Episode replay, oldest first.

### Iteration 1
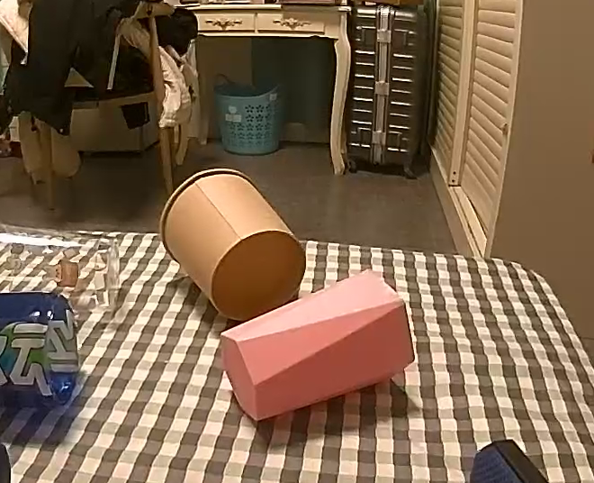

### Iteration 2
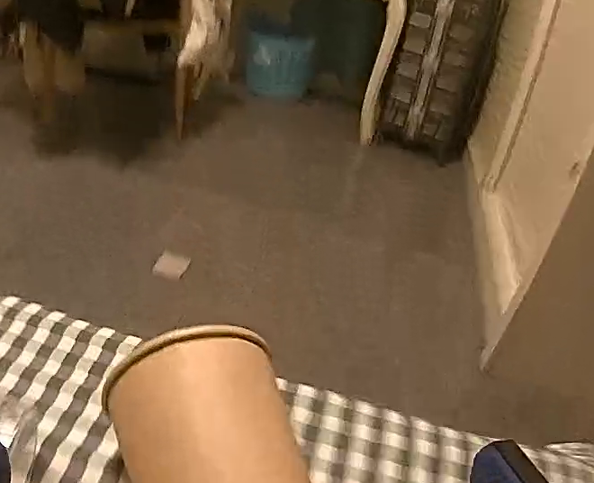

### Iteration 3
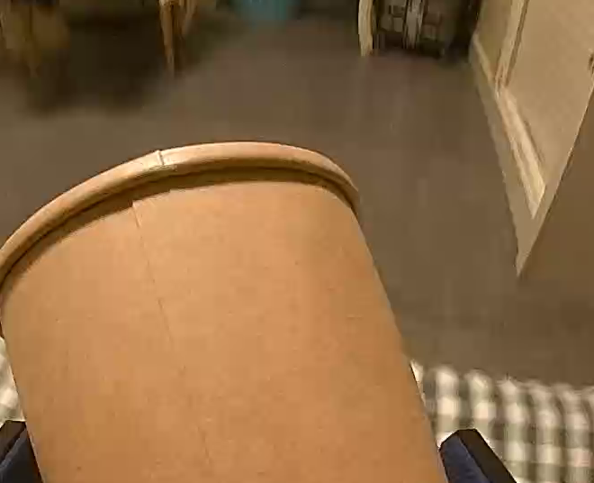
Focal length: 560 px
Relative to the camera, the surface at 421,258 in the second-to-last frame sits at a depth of 151.4 centimetres.
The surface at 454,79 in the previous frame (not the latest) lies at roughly 194.3 centimetres from the camera.
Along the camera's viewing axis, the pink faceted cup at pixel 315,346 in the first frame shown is 28.7 centimetres out.
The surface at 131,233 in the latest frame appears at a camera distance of 8.4 centimetres.
